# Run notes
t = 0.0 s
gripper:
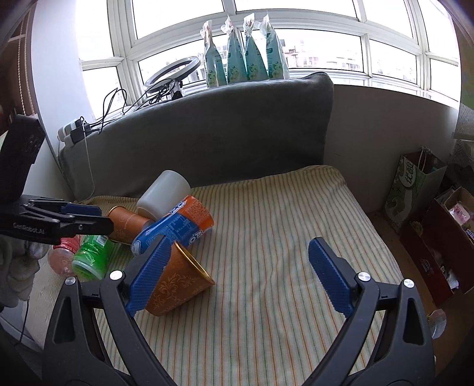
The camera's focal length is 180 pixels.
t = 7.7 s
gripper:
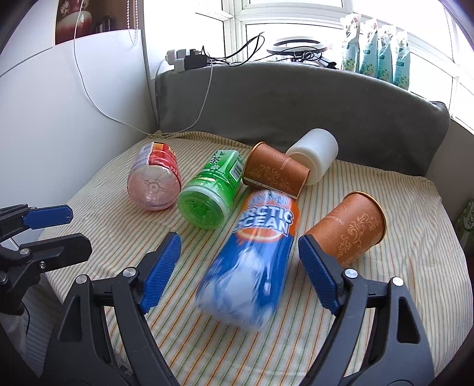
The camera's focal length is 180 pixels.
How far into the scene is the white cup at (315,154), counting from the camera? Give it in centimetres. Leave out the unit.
25.1
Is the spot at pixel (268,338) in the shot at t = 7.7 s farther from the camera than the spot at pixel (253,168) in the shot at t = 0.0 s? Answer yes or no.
no
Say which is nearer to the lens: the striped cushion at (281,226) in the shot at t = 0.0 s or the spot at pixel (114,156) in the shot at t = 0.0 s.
striped cushion at (281,226) in the shot at t = 0.0 s
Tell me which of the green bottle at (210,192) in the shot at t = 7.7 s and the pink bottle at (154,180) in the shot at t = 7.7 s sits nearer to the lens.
green bottle
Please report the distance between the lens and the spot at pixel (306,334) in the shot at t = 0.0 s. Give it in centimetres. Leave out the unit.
13.7
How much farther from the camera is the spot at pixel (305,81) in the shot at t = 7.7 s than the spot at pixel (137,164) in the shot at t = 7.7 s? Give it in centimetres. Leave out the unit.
10.1
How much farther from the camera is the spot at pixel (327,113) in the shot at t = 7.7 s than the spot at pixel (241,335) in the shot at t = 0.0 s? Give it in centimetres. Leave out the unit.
19.1
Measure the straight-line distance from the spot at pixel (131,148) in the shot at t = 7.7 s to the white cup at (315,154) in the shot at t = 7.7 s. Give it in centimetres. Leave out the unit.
47.9
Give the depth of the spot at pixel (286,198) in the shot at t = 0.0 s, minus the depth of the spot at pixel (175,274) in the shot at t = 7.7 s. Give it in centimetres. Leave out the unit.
13.2
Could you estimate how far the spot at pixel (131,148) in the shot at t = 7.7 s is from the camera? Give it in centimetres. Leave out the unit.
46.1
